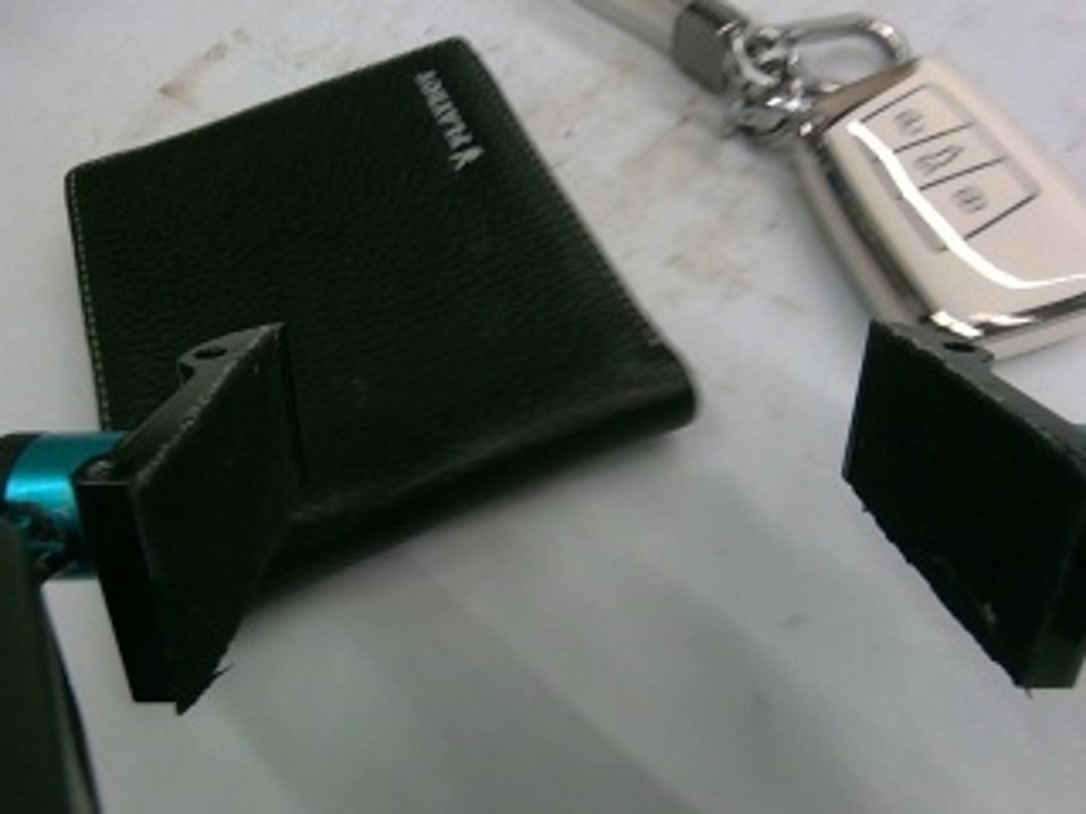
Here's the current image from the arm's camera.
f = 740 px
Would a block dropped immediately to the image-right of the key fob crowd the space between the key fob and the textured leather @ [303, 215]?
Answer:
No.
To have a horizontal scan of the image reach the textured leather only after the key fob, should it begin at the left or right edge?
Answer:
Right.
